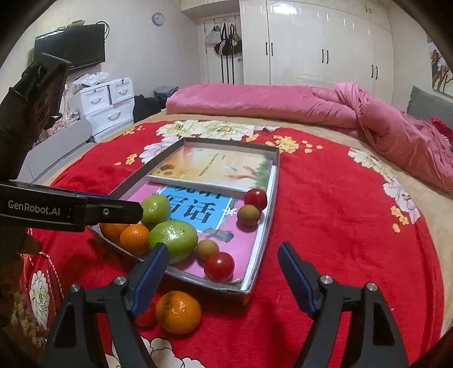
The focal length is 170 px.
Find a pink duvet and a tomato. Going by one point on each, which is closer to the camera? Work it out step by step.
Pink duvet: at (283, 105), depth: about 60.7 cm
Tomato: at (218, 267), depth: about 14.5 cm
Compare the depths: 14.5 < 60.7
Answer: tomato
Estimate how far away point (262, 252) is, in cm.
15.1
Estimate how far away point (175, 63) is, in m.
2.097
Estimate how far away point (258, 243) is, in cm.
19.4
